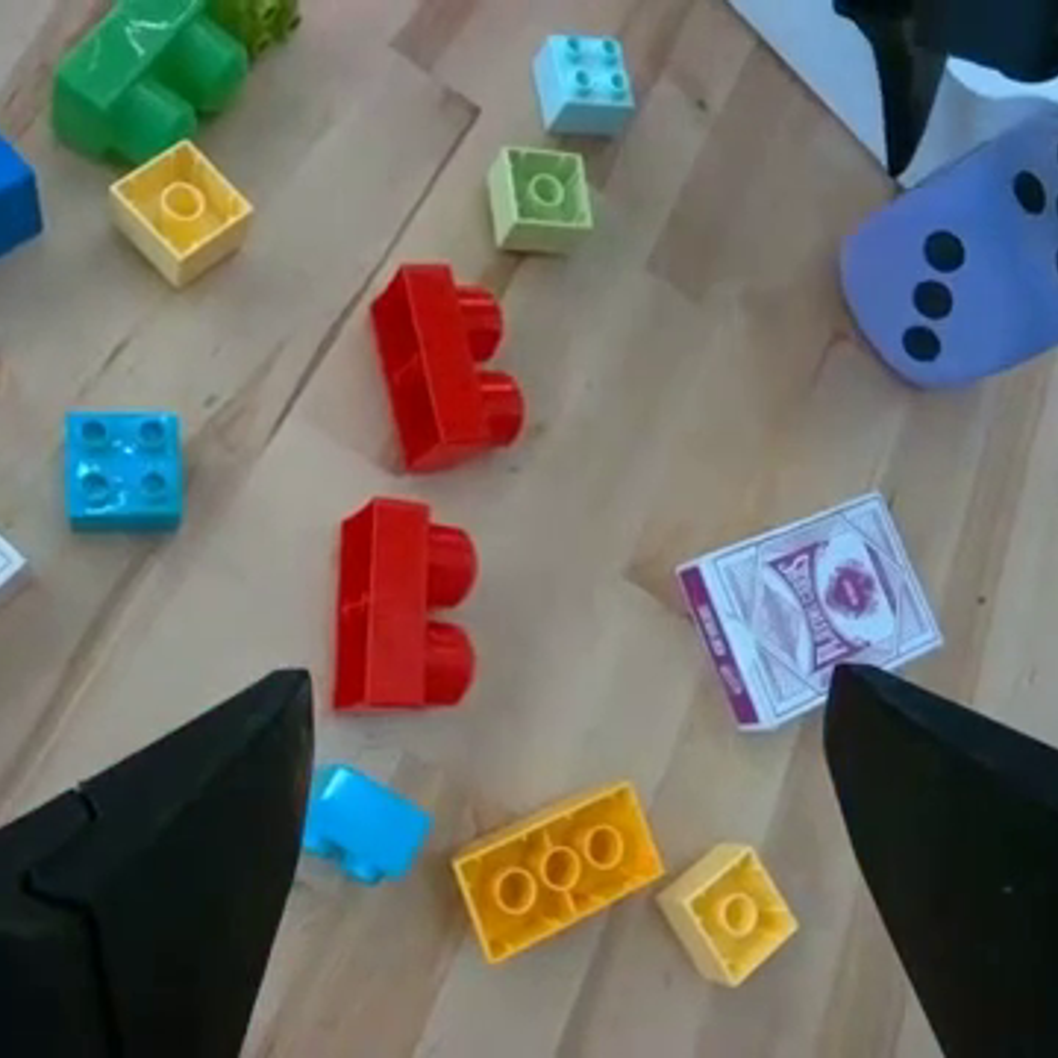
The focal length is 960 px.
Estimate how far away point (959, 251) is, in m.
0.372
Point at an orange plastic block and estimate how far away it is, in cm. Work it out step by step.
Pixel: (556, 865)
Edge pixels: (467, 909), (647, 830)
Span in the image = √((647 − 467)² + (909 − 830)²) = 197 px
True span ≈ 6.2 cm
Depth = focal length × true span / span in the image = 960 × 6.2 / 197 = 30.2 cm
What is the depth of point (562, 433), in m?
0.356
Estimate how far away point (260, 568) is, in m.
0.305
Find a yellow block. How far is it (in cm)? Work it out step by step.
Pixel: (727, 912)
Edge pixels: (698, 864), (761, 964)
Span in the image = √((761 − 698)² + (964 − 864)²) = 118 px
True span ≈ 3.6 cm
Depth = focal length × true span / span in the image = 960 × 3.6 / 118 = 29.3 cm
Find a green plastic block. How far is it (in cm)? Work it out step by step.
Pixel: (536, 177)
Edge pixels: (540, 151), (540, 251)
Span in the image = 251 − 151 = 100 px
True span ≈ 3.7 cm
Depth = focal length × true span / span in the image = 960 × 3.7 / 100 = 35.5 cm
